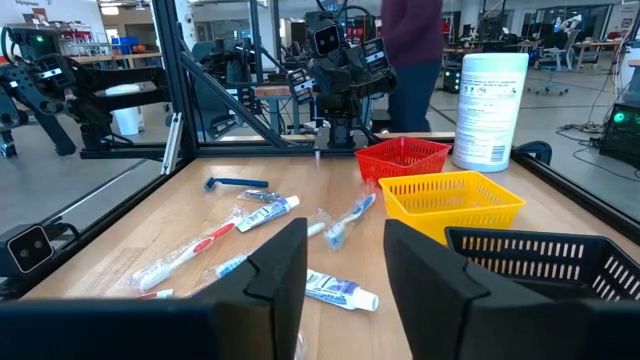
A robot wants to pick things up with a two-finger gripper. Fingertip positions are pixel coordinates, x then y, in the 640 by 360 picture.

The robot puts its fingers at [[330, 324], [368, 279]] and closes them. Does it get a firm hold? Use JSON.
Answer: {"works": true}

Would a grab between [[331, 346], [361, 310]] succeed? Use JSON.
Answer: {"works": false, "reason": "finger_hits_object"}

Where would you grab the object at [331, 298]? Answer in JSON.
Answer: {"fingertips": [[319, 316], [360, 278]]}

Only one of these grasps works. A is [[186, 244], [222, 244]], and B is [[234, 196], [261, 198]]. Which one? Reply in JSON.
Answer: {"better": "A", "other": "misses"}

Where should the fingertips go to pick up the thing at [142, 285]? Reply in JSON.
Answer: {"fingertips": [[189, 241], [224, 244]]}

